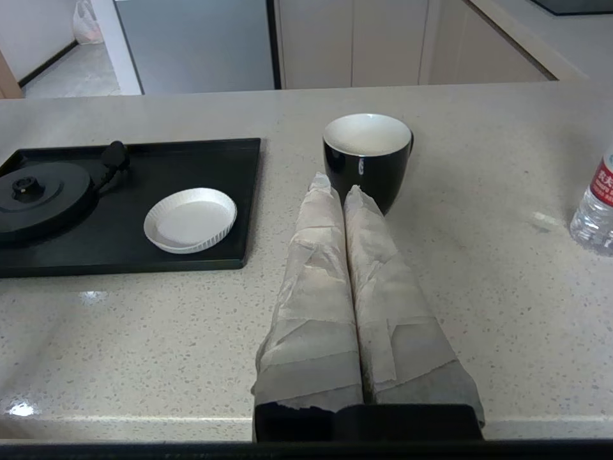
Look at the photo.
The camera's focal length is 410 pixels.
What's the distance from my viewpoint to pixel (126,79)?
Roughly 1681mm
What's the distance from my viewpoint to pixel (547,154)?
Roughly 522mm
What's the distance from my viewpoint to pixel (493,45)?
Roughly 1106mm
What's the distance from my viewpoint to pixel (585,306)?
Roughly 361mm
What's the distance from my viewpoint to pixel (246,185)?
Roughly 497mm
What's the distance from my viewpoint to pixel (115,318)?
Roughly 356mm
